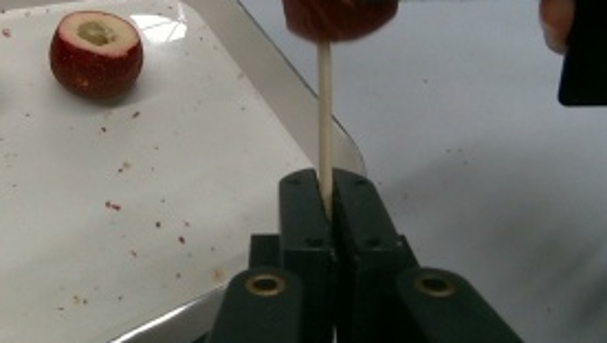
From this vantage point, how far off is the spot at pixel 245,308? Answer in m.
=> 0.062 meters
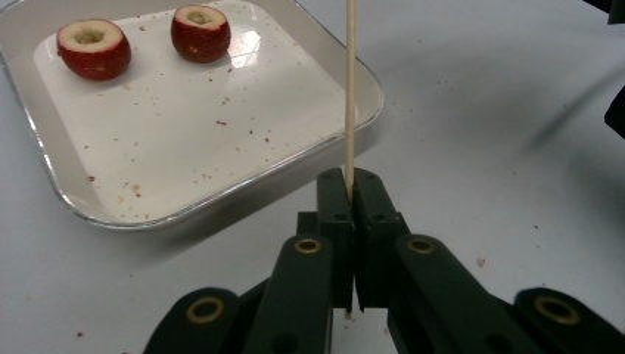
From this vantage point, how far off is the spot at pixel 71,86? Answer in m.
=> 0.153 meters
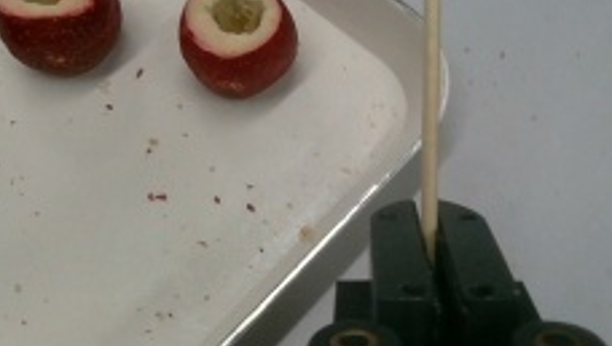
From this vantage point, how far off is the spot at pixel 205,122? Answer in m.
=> 0.165 meters
